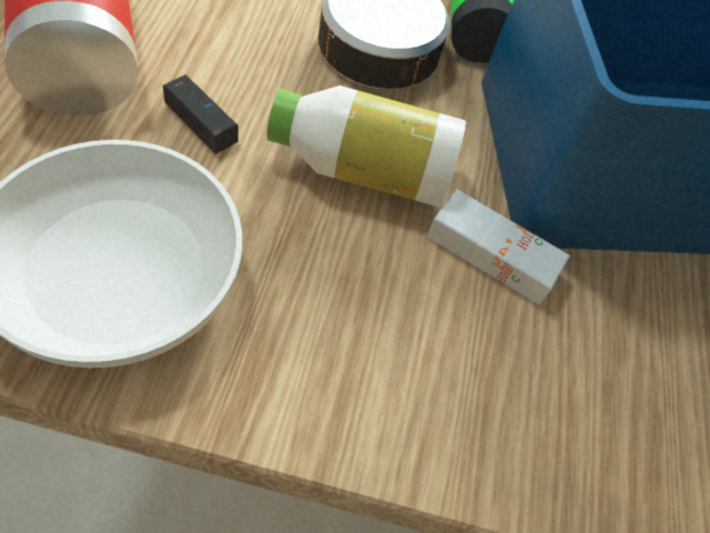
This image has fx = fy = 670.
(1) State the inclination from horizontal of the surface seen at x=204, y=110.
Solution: 0 degrees
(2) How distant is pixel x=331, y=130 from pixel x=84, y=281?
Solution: 148 mm
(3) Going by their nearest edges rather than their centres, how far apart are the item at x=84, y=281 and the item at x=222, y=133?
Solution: 34 mm
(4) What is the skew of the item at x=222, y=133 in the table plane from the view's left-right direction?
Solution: 47 degrees
